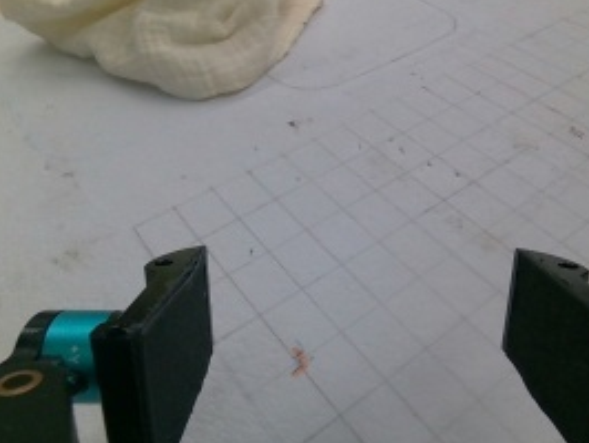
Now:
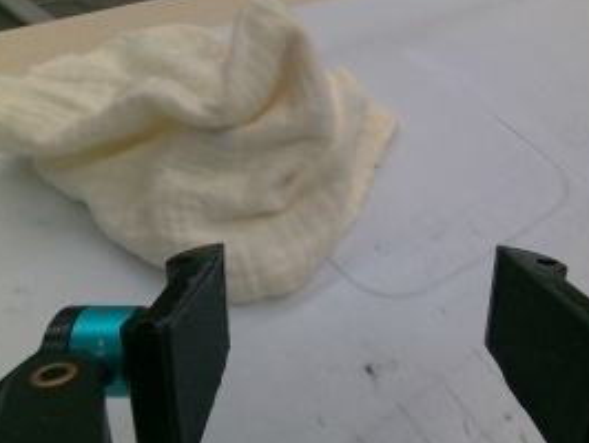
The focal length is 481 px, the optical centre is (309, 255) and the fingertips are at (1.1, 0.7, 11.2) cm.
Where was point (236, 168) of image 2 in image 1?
[190, 7]
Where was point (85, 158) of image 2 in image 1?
[88, 19]
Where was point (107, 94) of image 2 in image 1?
out of view
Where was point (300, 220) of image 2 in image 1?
[239, 41]
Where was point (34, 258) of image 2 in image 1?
[57, 91]
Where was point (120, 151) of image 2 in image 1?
[111, 12]
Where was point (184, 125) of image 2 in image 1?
out of view
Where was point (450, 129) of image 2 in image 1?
[366, 1]
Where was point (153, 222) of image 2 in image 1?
[136, 46]
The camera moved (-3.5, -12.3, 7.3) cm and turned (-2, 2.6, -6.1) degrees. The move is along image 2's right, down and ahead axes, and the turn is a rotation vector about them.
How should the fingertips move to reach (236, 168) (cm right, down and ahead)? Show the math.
In image 1: (190, 7)
Lens distortion: small
Without the rotation = (190, 7) rotated by (2, -2.6, 6.1) degrees = (193, -30)
Parallax in y = -30 - 168 = -198 px
Pixels from centre = -30 - 255 = -285 px
Depth = (focal length · move down - pixels from centre · move ahead) / parallax = (481 · (-12.3) - (-285) · 7.3) / (-198) = (-5916.3 - (-2080.5)) / (-198) = -3835.8 / (-198) = 19.4 cm
Right of the camera = (x - centre x) · depth / focal length = (236 - 309) · 19.4 / 481 = -2.9 cm
Down from the camera = (y - centre y) · depth / focal length = (168 - 255) · 19.4 / 481 = -3.5 cm
Offset = (right, down, depth) - fingertips = (-2.9, -3.5, 19.4) - (1.1, 0.7, 11.2) = (-4.0, -4.2, 8.2) cm
Between the fingers? no
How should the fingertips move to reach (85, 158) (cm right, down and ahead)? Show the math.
In image 1: (88, 19)
Lens distortion: small
Without the rotation = (88, 19) rotated by (2, -2.6, 6.1) degrees = (85, -32)
Parallax in y = -32 - 158 = -190 px
Pixels from centre = -32 - 255 = -287 px
Depth = (focal length · move down - pixels from centre · move ahead) / parallax = (481 · (-12.3) - (-287) · 7.3) / (-190) = (-5916.3 - (-2095.1)) / (-190) = -3821.2 / (-190) = 20.1 cm
Right of the camera = (x - centre x) · depth / focal length = (85 - 309) · 20.1 / 481 = -9.4 cm
Down from the camera = (y - centre y) · depth / focal length = (158 - 255) · 20.1 / 481 = -4.1 cm
Offset = (right, down, depth) - fingertips = (-9.4, -4.1, 20.1) - (1.1, 0.7, 11.2) = (-10.5, -4.8, 8.9) cm
Between the fingers? no
